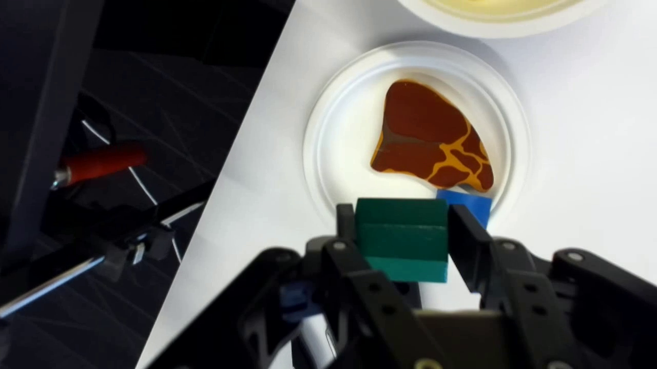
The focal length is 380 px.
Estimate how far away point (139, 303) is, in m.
1.331
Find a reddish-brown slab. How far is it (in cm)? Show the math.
Location: (426, 132)
Edge pixels: (382, 122), (485, 151)
Span in pixels = √((485 - 382)² + (151 - 122)²) = 107 px
Physical span ≈ 6.8 cm
Depth = focal length · physical span / span in pixels = 380 · 6.8 / 107 = 24.1 cm
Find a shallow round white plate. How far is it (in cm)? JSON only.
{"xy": [344, 149], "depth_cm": 26.9}
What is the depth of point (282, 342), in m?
0.115
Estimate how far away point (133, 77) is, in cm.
109.6
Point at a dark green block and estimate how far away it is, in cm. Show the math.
Location: (402, 243)
Edge pixels: (400, 281), (401, 199)
Span in pixels = √((401 - 400)² + (281 - 199)²) = 82 px
Physical span ≈ 3.7 cm
Depth = focal length · physical span / span in pixels = 380 · 3.7 / 82 = 17.1 cm
